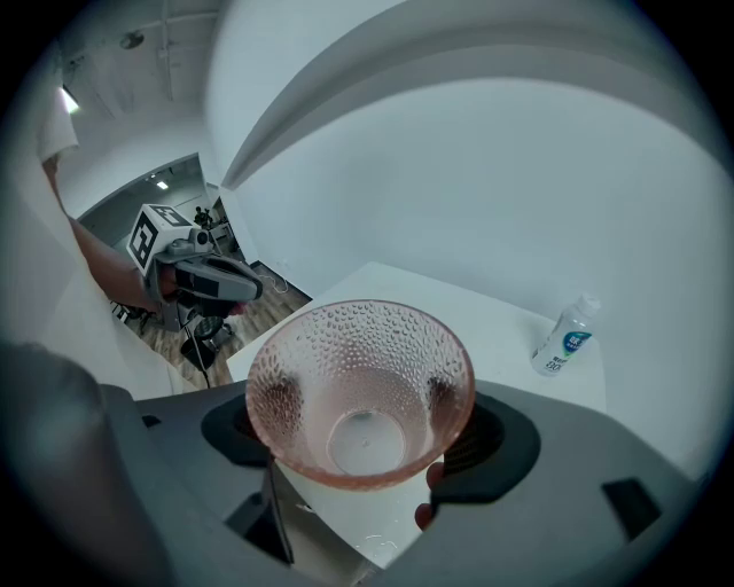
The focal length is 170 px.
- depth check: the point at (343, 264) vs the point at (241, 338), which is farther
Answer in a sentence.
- The point at (241, 338) is further away.
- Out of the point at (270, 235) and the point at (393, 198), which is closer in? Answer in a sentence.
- The point at (393, 198) is in front.
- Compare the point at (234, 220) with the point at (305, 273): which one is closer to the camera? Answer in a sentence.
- That's the point at (305, 273).
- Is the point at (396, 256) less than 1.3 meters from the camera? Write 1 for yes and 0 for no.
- 1
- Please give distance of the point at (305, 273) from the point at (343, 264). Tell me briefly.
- Looks like 0.63 meters.
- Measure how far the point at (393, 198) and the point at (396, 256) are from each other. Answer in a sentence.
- That's roughly 0.22 meters.
